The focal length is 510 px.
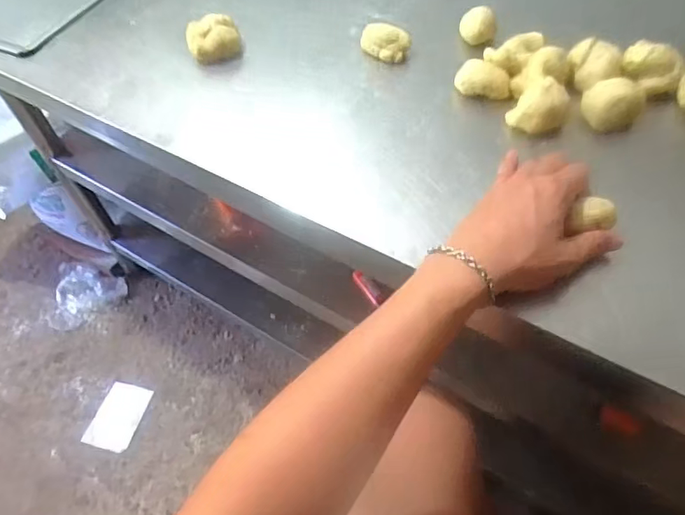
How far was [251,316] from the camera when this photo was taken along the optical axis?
3.689ft

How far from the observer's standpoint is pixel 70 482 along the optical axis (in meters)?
1.091

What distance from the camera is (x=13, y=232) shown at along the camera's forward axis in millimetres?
1467

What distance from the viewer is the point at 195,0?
679 mm

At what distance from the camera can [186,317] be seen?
130.4cm

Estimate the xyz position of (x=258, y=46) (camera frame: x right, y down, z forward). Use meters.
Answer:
(-0.103, -0.257, 0.623)

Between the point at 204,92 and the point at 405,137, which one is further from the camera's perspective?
the point at 204,92

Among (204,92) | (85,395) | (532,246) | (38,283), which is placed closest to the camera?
(532,246)

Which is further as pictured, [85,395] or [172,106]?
[85,395]

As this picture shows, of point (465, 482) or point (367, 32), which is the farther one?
point (367, 32)

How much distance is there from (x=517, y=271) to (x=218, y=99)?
386mm

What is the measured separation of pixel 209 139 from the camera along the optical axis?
542 mm

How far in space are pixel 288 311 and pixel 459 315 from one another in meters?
0.749

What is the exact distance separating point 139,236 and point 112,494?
1.878ft

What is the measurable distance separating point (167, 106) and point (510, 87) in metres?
0.380

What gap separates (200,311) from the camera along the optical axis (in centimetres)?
131.6

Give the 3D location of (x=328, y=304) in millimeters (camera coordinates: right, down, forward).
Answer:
(-21, 74, 800)

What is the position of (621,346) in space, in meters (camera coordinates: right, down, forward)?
(0.220, 0.070, 0.402)

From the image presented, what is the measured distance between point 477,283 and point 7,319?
4.456 feet

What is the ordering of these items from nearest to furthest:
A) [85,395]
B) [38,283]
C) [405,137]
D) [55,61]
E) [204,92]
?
[405,137]
[204,92]
[55,61]
[85,395]
[38,283]

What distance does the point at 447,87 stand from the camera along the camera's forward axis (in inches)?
22.47

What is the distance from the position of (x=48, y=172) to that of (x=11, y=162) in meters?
0.071

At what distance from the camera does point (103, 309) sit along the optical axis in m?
1.328
